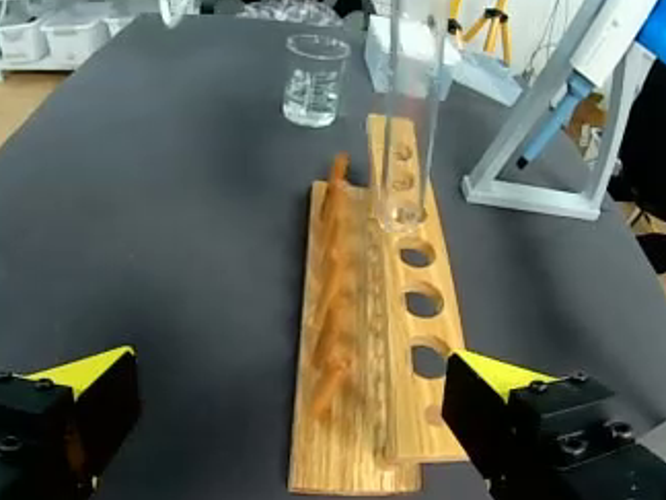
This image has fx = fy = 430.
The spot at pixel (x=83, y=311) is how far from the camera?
Close to 248 mm.
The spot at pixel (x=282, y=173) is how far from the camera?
Close to 380 mm.
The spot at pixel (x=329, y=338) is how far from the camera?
Close to 221 mm.
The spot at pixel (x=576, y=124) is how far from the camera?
Close to 2206 mm.
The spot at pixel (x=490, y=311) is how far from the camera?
Close to 307 mm.
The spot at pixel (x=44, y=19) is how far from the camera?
Close to 1626 mm.
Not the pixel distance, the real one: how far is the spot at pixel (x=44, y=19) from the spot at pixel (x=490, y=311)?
Somewhere around 2389 mm.
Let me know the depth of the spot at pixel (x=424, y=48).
The spot at pixel (x=424, y=48) sits about 132 mm away.
